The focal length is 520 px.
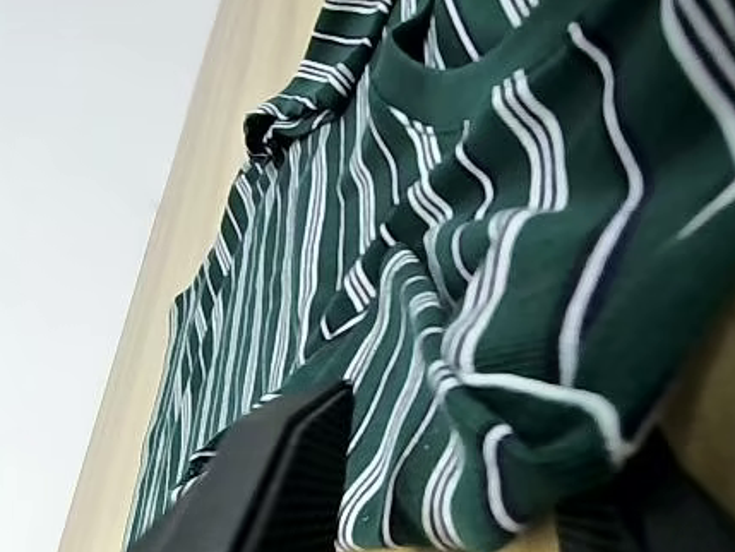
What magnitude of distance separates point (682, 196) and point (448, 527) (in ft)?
0.216

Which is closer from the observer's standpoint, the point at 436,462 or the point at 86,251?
the point at 436,462

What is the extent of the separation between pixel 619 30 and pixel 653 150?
2.3 cm

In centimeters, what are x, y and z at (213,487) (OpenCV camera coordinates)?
(-1.9, 2.7, 6.6)

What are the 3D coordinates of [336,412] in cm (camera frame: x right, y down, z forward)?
(-0.5, 2.3, 8.7)

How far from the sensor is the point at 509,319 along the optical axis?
3.17 inches

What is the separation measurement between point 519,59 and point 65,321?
73.3 centimetres

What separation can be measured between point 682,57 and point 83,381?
29.73 inches

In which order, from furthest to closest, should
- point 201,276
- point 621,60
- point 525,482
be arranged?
point 201,276
point 621,60
point 525,482

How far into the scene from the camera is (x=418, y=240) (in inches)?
6.05

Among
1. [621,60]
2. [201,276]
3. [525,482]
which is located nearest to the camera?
[525,482]

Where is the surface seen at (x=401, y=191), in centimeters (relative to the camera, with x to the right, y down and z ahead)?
(1.2, -2.9, 18.2)

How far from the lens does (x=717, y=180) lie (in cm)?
7.2

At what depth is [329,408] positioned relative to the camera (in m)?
0.085

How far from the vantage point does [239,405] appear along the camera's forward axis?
10.89 inches

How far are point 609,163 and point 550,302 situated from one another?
2.8cm

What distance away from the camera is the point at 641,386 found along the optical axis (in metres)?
0.064

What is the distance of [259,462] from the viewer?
6.8 cm

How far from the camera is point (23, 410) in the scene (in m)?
0.670

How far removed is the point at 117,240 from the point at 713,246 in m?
0.780

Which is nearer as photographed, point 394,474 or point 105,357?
point 394,474

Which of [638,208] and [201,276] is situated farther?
[201,276]

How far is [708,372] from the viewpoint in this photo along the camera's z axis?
0.078 m
